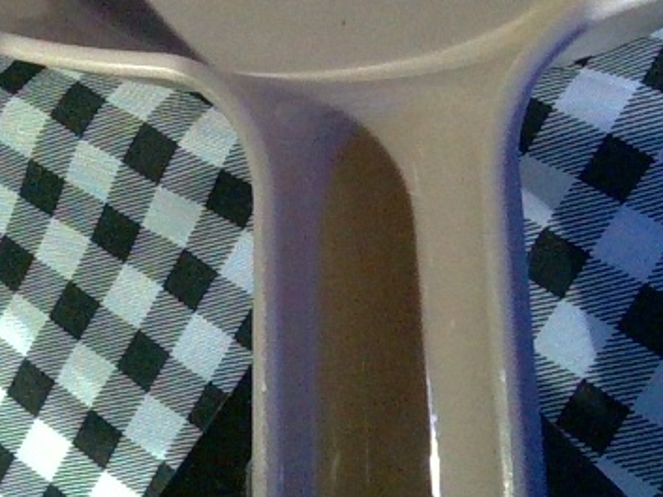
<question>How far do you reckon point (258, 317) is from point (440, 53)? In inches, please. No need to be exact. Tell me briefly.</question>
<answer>Best guess: 3 in.</answer>
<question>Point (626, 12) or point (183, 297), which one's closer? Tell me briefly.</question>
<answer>Should be point (626, 12).</answer>
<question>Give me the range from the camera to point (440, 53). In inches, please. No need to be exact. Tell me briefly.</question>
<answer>Roughly 6 in from the viewpoint.</answer>
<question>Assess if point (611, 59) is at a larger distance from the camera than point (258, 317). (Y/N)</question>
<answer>Y</answer>
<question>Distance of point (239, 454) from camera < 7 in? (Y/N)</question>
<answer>Y</answer>
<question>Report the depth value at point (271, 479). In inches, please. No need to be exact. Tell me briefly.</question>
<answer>The depth is 3 in.</answer>
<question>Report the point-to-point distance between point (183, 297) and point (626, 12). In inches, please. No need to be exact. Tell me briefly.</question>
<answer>The distance is about 4 in.</answer>
